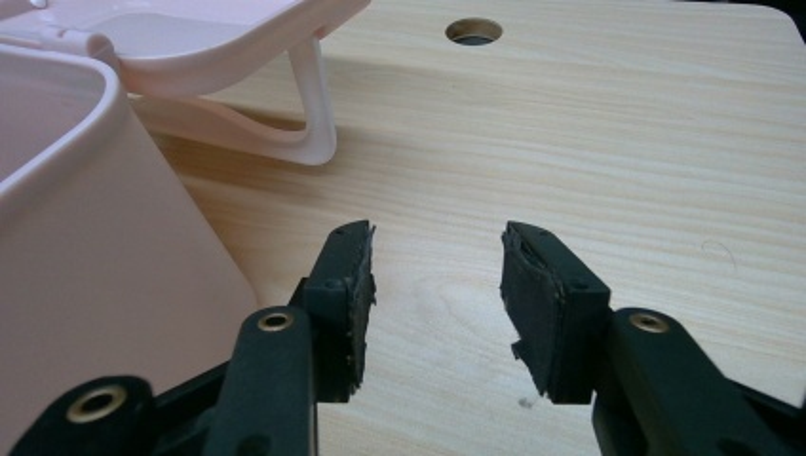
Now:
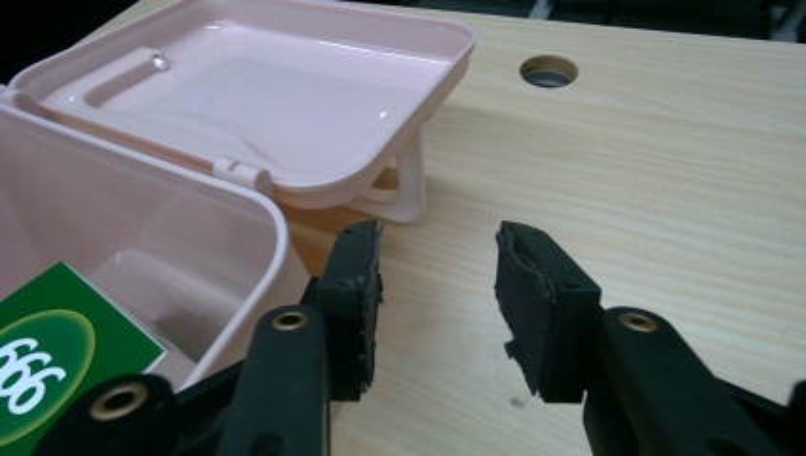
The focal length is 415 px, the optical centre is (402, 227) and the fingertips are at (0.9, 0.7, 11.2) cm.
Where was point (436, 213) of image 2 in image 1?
[355, 160]
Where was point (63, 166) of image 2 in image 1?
out of view
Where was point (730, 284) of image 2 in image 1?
[652, 206]
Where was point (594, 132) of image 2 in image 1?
[517, 81]
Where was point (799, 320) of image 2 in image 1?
[717, 233]
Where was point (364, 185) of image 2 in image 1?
[236, 72]
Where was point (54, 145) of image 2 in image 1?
out of view
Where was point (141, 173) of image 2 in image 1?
out of view
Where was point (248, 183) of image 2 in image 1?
[80, 48]
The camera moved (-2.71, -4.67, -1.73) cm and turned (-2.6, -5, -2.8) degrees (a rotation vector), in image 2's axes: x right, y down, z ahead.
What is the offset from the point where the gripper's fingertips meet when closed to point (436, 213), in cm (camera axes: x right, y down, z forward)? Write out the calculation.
Match in image 1: (355, 160)
Lens distortion: small
With the camera's turn undone = (355, 160) rotated by (2.6, 5, 2.8) degrees = (395, 140)
Disparity in y = 140 - 213 = -73 px
Pixels from centre = 140 - 227 = -87 px
Depth = (focal length * move down - pixels from centre * move ahead) / disparity = (415 * (-4.67) - (-87) * (-1.73)) / (-73) = (-1938.05 - 150.51) / (-73) = -2088.56 / (-73) = 28.6 cm
Right of the camera = (x - centre x) * depth / focal length = (436 - 402) * 28.6 / 415 = 2.3 cm
Down from the camera = (y - centre y) * depth / focal length = (213 - 227) * 28.6 / 415 = -1.0 cm
Offset = (right, down, depth) - fingertips = (2.3, -1.0, 28.6) - (0.9, 0.7, 11.2) = (1.4, -1.7, 17.4) cm
Between the fingers? no
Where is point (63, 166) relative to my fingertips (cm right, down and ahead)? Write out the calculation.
Match in image 1: out of view, so can't triangulate
Depth ≈ 20.5 cm
Right of the camera ≈ -16.9 cm
Down from the camera ≈ -3.1 cm
Offset = (right, down, depth) - fingertips = (-16.9, -3.1, 20.5) - (0.9, 0.7, 11.2) = (-17.8, -3.8, 9.3) cm
Between the fingers? no
